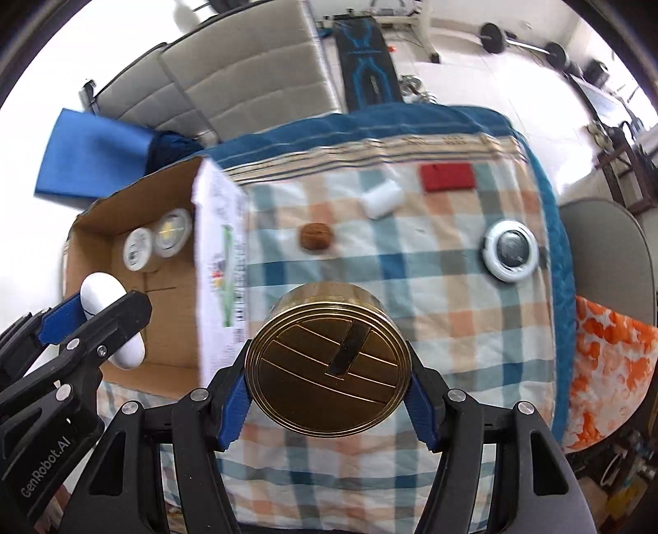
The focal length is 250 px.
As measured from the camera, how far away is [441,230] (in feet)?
0.90

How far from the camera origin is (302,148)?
1.013 ft

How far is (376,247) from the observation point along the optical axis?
0.942 ft

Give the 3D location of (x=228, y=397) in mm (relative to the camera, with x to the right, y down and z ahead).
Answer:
(-34, 40, 76)

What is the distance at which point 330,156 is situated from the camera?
30.1 centimetres

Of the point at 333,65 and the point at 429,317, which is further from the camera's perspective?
the point at 333,65

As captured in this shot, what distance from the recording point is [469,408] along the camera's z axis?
0.07 metres

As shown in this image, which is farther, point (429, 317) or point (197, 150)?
point (197, 150)

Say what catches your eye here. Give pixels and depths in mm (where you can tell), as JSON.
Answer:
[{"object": "round gold tin", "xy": [329, 370], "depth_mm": 91}, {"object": "orange patterned cloth", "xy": [609, 362]}, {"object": "checked cloth", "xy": [432, 288], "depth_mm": 272}]

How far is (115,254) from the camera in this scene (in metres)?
0.36

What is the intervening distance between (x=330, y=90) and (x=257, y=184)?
492 mm

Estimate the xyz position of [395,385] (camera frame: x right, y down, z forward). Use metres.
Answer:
(0.027, 0.040, 0.088)

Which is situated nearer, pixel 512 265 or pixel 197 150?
pixel 512 265

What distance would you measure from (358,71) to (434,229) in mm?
1226

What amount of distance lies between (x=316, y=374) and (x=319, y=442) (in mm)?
251

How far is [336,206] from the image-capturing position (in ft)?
0.98

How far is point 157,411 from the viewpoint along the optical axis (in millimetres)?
67

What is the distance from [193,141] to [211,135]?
7.3 cm
